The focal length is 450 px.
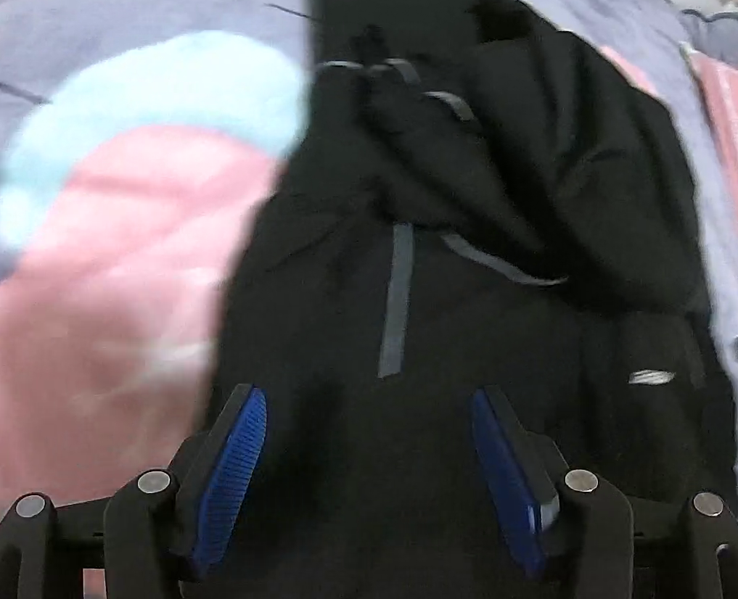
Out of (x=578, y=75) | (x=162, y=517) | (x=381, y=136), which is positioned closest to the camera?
(x=162, y=517)

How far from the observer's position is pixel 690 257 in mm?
259

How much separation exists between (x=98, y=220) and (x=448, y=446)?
0.207m

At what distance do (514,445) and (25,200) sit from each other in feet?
0.772

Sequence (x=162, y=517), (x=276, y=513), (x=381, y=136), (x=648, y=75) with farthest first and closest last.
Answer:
(x=648, y=75) > (x=381, y=136) > (x=276, y=513) > (x=162, y=517)

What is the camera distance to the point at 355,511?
192mm

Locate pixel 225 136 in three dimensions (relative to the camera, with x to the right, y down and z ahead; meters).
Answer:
(-0.078, -0.087, 0.223)

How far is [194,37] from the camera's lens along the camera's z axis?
0.235 metres

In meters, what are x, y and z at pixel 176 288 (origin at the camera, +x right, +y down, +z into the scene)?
(-0.087, -0.004, 0.191)

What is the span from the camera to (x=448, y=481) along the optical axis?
21.6cm

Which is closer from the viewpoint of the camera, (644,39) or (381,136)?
(381,136)

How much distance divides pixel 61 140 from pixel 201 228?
99mm

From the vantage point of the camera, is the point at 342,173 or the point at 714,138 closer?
the point at 342,173

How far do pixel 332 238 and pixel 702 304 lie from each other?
0.427 m

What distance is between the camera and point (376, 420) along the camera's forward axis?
0.210 metres

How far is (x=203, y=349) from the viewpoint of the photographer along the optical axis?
0.615ft

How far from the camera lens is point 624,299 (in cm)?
26.6

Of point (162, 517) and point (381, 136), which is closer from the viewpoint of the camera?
point (162, 517)

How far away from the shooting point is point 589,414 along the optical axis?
29.2 cm

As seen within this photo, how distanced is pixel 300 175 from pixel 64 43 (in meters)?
0.190

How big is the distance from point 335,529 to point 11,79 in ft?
1.030

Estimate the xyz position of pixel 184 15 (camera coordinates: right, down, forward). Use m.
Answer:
(-0.125, -0.187, 0.237)

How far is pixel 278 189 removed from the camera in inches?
8.23
